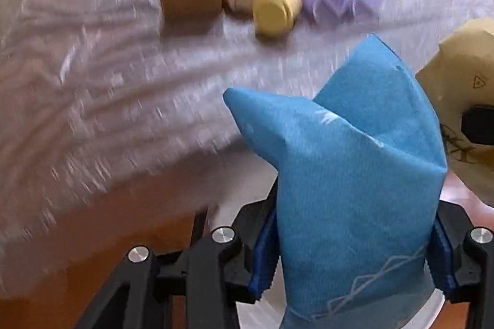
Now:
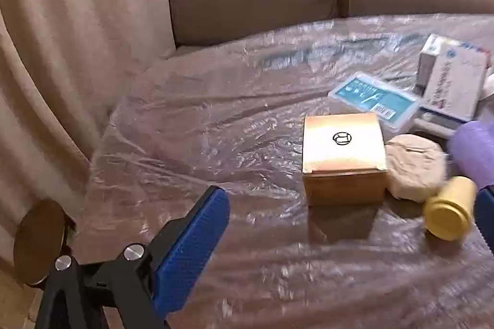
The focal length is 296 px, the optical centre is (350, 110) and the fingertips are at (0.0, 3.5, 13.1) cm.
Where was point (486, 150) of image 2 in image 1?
out of view
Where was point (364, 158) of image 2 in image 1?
out of view
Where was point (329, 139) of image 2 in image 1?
out of view
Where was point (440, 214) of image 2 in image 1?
[266, 9]
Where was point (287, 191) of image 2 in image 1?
[150, 13]
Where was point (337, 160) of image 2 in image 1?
out of view
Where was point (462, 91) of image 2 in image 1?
out of view
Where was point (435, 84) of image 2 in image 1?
out of view
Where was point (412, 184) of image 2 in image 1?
out of view
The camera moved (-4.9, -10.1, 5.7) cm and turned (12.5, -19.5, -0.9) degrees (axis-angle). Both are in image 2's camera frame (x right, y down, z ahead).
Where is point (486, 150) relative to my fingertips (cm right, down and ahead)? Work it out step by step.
Same point in image 1: out of view, so can't triangulate
Estimated depth ≈ 21.2 cm
Right of the camera ≈ 10.6 cm
Down from the camera ≈ 3.1 cm
From the fingertips = (right, down, depth) - fingertips = (10.6, 3.1, 21.2) - (0.0, 3.5, 13.1) = (10.6, -0.4, 8.1) cm
Would the fingertips close on that exact spot? no
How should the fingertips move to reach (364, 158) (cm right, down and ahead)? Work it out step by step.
Same point in image 1: out of view, so can't triangulate
Estimated depth ≈ 19.4 cm
Right of the camera = (x - centre x) * depth / focal length = (364 - 350) * 19.4 / 296 = 0.9 cm
Down from the camera = (y - centre y) * depth / focal length = (158 - 110) * 19.4 / 296 = 3.1 cm
From the fingertips = (right, down, depth) - fingertips = (0.9, 3.1, 19.4) - (0.0, 3.5, 13.1) = (0.9, -0.4, 6.3) cm
Would the fingertips close on that exact spot? no
